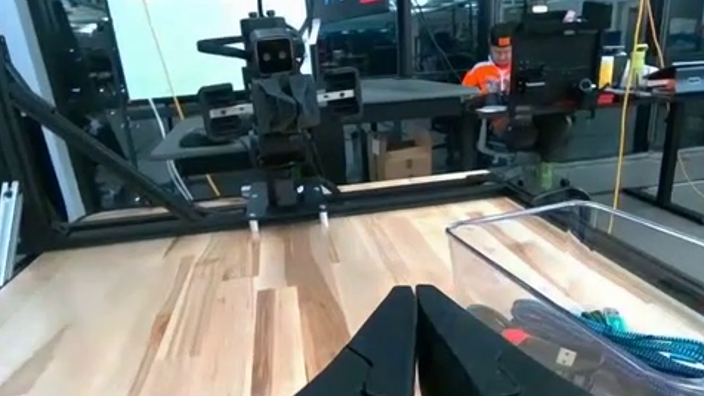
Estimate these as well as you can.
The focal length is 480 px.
less depth (the spot at <110, 269> vs the spot at <187, 356>): spot at <187, 356>
extra camera distance the spot at <104, 22> compared to the spot at <589, 33> (meters): 1.0
the spot at <150, 15>–the spot at <187, 356> distance (meters): 3.0
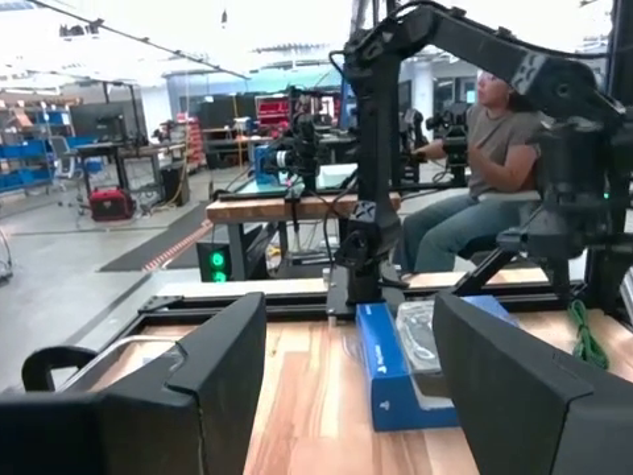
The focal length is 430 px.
less depth (the spot at <484, 414> vs the spot at <387, 408>): spot at <484, 414>
extra camera distance the spot at <616, 334> compared to the spot at <491, 455> (meters): 0.5
the spot at <616, 334>–the spot at <318, 33> distance (meters): 4.5
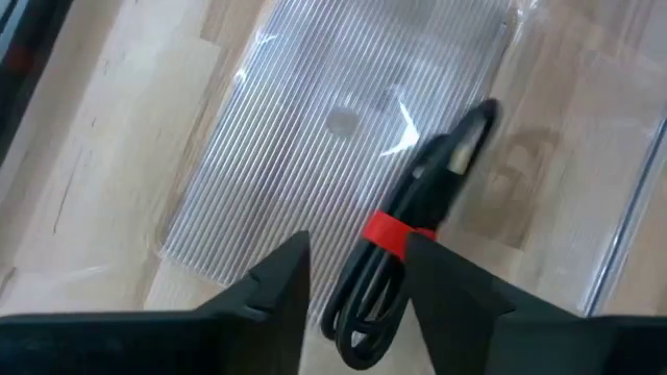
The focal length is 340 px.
less depth (the spot at <497, 138> vs the spot at <242, 309>): spot at <242, 309>
extra camera distance the spot at <241, 215> compared to the spot at <155, 331> (meters): 0.1
the spot at <241, 215>–the spot at <155, 331> distance (meters): 0.1
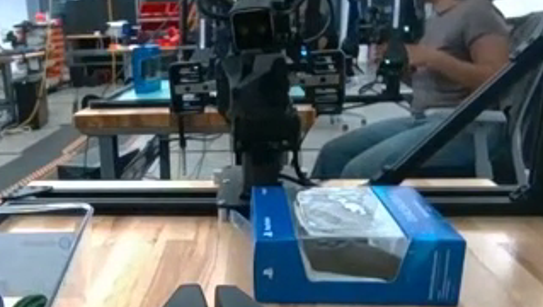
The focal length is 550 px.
less depth (the spot at <271, 202> vs the spot at <504, 207>): spot at <271, 202>
extra camera distance the spot at <111, 248> compared to the spot at <283, 304> (meters): 0.1
the spot at <111, 248>–the spot at <245, 48> distance (meters): 0.3
